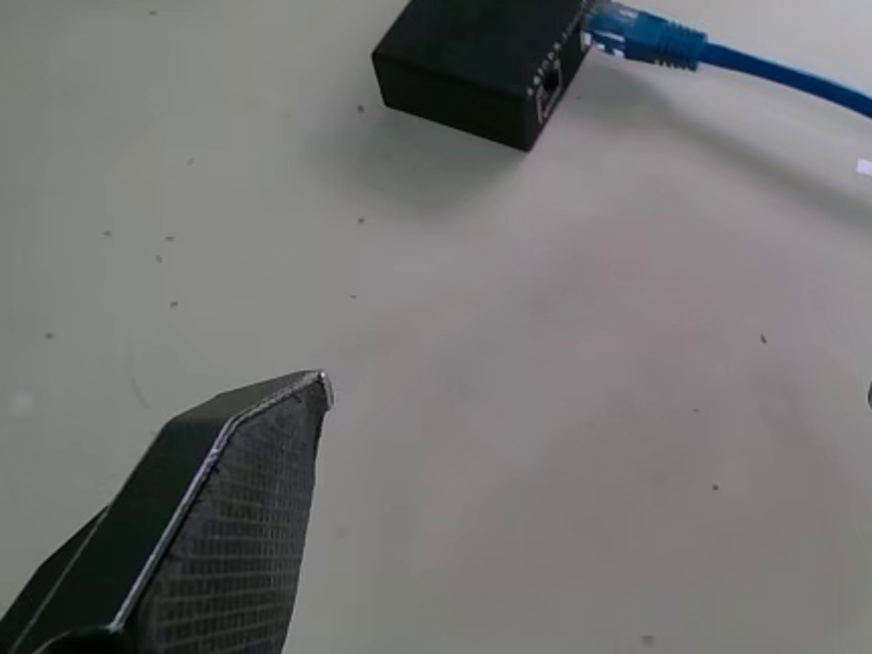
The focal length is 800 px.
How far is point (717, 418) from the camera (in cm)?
16.6
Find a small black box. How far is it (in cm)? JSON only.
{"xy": [480, 55], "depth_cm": 20.1}
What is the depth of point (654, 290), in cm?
18.5
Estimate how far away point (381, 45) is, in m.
0.204
